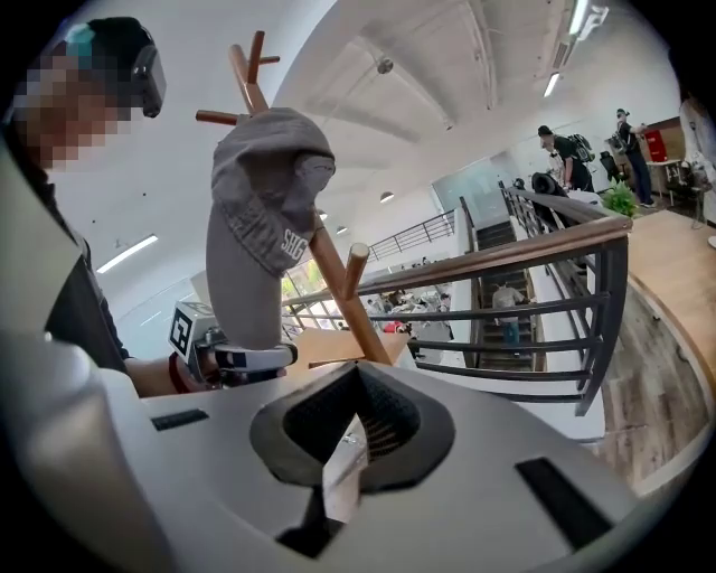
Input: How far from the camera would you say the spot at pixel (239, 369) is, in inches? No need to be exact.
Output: About 7in
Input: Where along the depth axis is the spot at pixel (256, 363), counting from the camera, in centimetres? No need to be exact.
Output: About 17cm
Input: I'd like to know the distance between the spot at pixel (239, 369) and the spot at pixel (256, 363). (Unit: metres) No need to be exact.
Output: About 0.03m
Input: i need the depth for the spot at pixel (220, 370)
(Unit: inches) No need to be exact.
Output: About 7in
